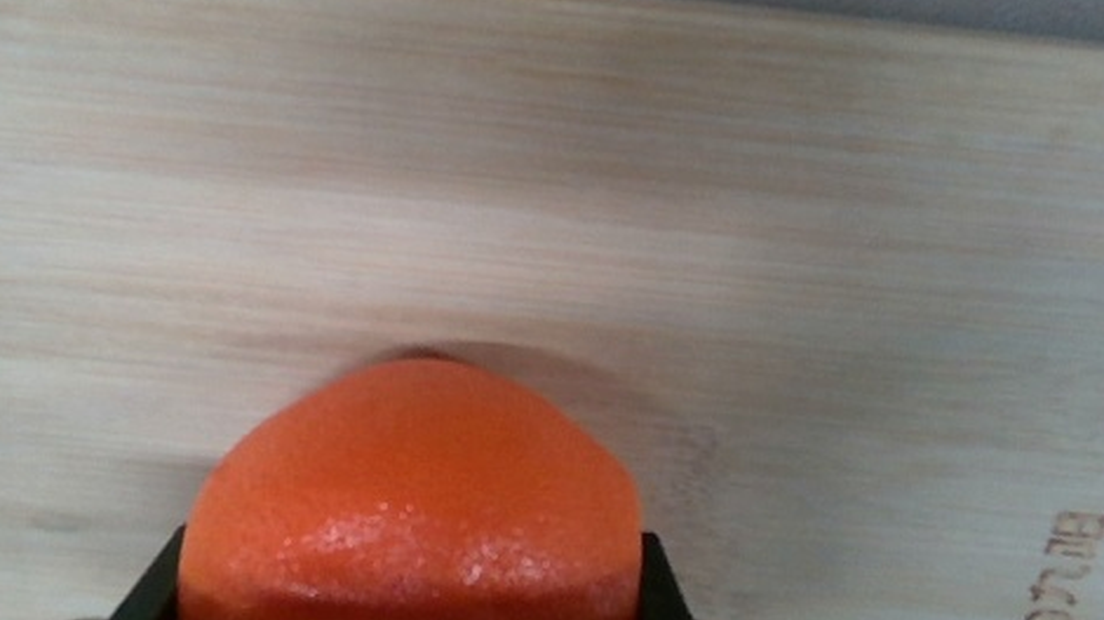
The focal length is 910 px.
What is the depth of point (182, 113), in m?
0.15
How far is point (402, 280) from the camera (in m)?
0.16
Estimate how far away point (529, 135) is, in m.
0.15
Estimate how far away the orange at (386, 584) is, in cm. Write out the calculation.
Actual size: about 6.5 cm
Edge pixels: (179, 584), (637, 584)
Size in pixels = 637 - 179 = 458 px
Distance from the camera = focal length * actual size / size in pixels = 910 * 6.5 / 458 = 12.9 cm
